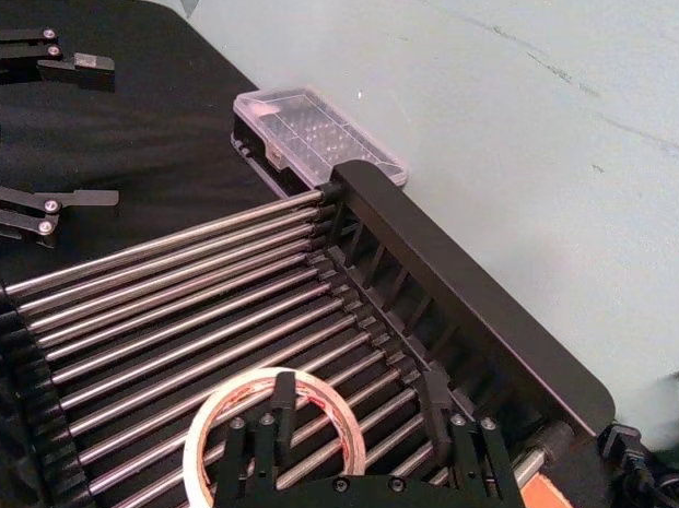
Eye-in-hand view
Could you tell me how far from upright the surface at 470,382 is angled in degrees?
2 degrees
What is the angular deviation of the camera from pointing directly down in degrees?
45 degrees
